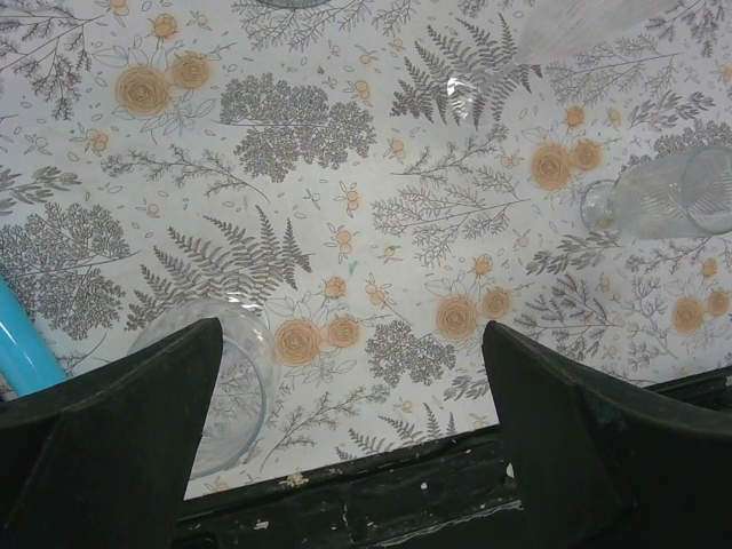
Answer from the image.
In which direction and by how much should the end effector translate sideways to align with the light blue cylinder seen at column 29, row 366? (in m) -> The left/right displacement of the light blue cylinder seen at column 29, row 366 relative to the tool tip is 0.233 meters to the left.
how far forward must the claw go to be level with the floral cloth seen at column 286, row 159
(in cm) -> For the fingertips to be even with the floral cloth seen at column 286, row 159, the arm must advance 23.6 centimeters.
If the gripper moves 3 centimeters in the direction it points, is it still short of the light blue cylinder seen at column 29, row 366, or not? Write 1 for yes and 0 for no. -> 1
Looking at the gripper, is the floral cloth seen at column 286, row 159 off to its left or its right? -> From the hand's current position, the floral cloth seen at column 286, row 159 is to the left.
